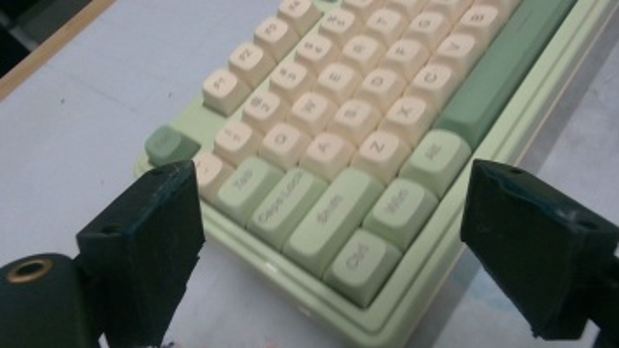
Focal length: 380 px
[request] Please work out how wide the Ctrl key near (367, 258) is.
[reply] approx. 0.017 m
